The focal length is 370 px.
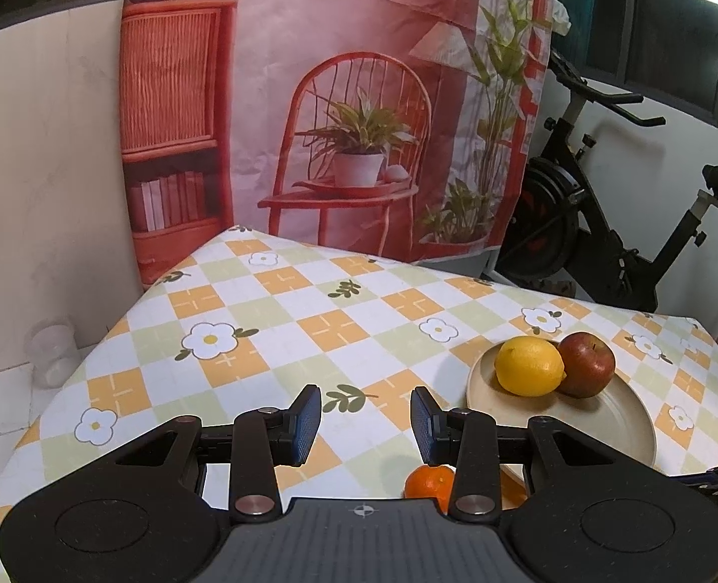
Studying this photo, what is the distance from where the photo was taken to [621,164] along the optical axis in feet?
3.92

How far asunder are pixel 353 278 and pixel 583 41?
179.8 centimetres

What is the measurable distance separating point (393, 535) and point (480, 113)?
116.0 centimetres

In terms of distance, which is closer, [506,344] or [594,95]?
[506,344]

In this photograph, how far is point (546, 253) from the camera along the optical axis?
1318mm

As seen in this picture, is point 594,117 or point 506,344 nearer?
point 506,344

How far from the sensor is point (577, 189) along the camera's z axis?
3.785 feet

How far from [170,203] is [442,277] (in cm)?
52.7

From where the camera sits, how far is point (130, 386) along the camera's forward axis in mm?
275

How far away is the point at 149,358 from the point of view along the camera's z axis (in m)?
0.31

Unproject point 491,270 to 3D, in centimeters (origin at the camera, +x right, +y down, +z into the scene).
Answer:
(53.4, -8.6, 144.8)

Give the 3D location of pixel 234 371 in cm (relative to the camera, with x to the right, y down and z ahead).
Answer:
(-11.0, 7.0, 31.3)

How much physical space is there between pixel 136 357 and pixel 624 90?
1.77m

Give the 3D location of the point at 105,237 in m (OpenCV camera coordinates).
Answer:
(-0.675, -0.150, 0.828)

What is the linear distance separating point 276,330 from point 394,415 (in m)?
0.15

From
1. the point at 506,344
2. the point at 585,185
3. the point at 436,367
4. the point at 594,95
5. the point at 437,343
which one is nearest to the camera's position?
the point at 506,344

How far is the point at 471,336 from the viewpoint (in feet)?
1.30

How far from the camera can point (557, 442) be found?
3.27 inches

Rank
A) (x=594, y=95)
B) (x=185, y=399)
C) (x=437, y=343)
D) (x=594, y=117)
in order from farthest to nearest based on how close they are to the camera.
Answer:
1. (x=594, y=117)
2. (x=594, y=95)
3. (x=437, y=343)
4. (x=185, y=399)

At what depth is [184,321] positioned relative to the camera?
361 mm

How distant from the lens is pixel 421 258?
116.6 cm

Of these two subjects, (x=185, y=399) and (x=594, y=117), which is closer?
(x=185, y=399)

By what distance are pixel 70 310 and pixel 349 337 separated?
0.96 meters
